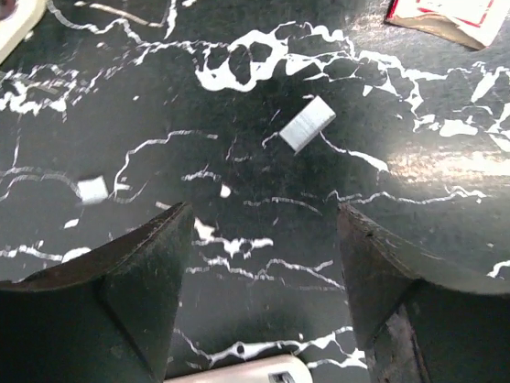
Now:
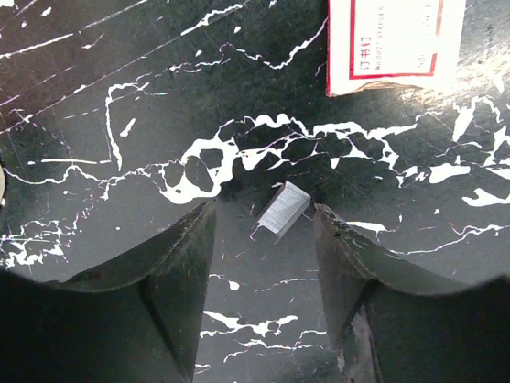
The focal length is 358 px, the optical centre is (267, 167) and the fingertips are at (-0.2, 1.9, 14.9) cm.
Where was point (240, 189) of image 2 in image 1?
[273, 91]
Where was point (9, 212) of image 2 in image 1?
[29, 48]
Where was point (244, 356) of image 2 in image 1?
[203, 276]
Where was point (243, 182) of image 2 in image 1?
[278, 85]
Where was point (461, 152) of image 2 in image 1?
[474, 113]
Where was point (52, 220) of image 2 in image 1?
[72, 69]
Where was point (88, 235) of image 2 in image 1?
[101, 96]
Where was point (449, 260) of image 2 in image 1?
[432, 216]
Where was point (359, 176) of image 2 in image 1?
[383, 110]
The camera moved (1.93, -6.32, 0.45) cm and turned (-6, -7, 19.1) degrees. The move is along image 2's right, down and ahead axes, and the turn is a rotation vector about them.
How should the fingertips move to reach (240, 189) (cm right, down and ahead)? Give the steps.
Match in image 1: (273, 91)
Lens distortion: small
Corrected for the turn = (273, 91) rotated by (6, 7, -19.1) degrees = (285, 46)
Shift in y = 46 − 189 = -143 px
Pixels from centre = 46 − 167 = -121 px
Depth = (focal length × move down − pixels from centre × move ahead) / shift = (358 × (-6.32) − (-121) × 0.45) / (-143) = (-2262.56 − (-54.45)) / (-143) = -2208.11 / (-143) = 15.4 cm
Right of the camera = (x − centre x) × depth / focal length = (240 − 267) × 15.4 / 358 = -1.2 cm
Down from the camera = (y − centre y) × depth / focal length = (189 − 167) × 15.4 / 358 = 0.9 cm
From the fingertips = (right, down, depth) − fingertips = (-1.2, 0.9, 15.4) − (-0.2, 1.9, 14.9) = (-1.0, -1.0, 0.5) cm
Between the fingers? maybe
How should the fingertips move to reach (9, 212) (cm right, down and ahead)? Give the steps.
Match in image 1: (29, 48)
Lens distortion: small
Corrected for the turn = (29, 48) rotated by (6, 7, -19.1) degrees = (52, 91)
Shift in y = 91 − 212 = -121 px
Pixels from centre = 91 − 167 = -76 px
Depth = (focal length × move down − pixels from centre × move ahead) / shift = (358 × (-6.32) − (-76) × 0.45) / (-121) = (-2262.56 − (-34.2)) / (-121) = -2228.36 / (-121) = 18.4 cm
Right of the camera ≈ -13.5 cm
Down from the camera ≈ 2.3 cm
From the fingertips = (right, down, depth) − fingertips = (-13.5, 2.3, 18.4) − (-0.2, 1.9, 14.9) = (-13.3, 0.4, 3.5) cm
Between the fingers? no
